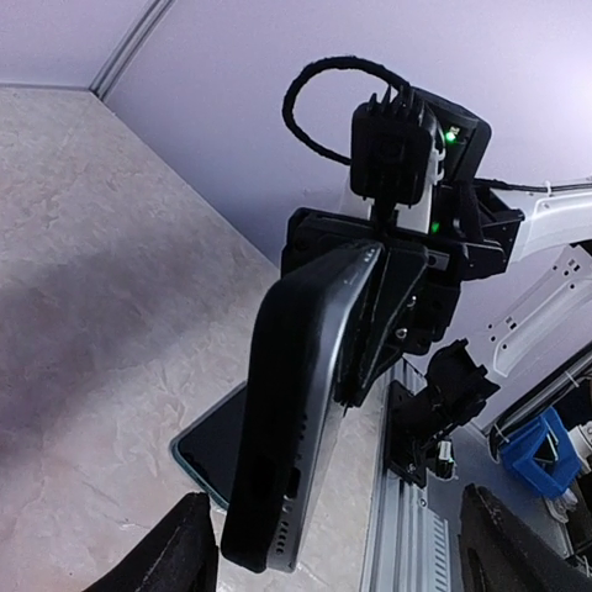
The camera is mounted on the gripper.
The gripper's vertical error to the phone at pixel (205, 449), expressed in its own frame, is 16.3 cm down.
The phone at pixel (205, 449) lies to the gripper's left.
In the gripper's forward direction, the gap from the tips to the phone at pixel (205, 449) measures 17.4 cm.
